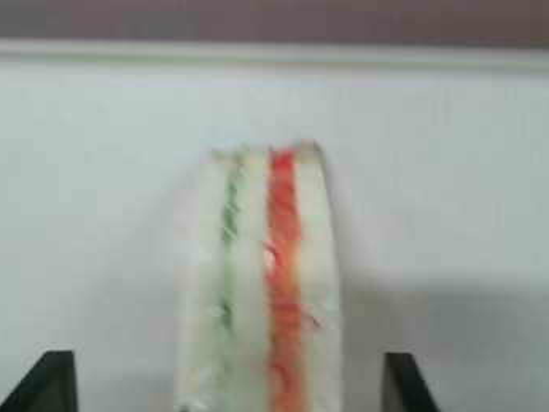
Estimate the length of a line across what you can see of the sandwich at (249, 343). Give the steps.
True size ≈ 5.7 cm
Opposite edges: (178, 338), (342, 350)
Apparent size = √((342 - 178)² + (350 - 338)²) = 164 px
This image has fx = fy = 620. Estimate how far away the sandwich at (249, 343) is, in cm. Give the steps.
Depth = focal length · true size / apparent size = 620 · 5.7 / 164 = 21.5 cm
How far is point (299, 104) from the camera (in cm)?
26.1
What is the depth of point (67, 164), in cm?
26.1
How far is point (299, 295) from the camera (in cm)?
21.3
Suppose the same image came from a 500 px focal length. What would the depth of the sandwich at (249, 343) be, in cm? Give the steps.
Depth = focal length · true size / apparent size = 500 · 5.7 / 164 = 17.4 cm
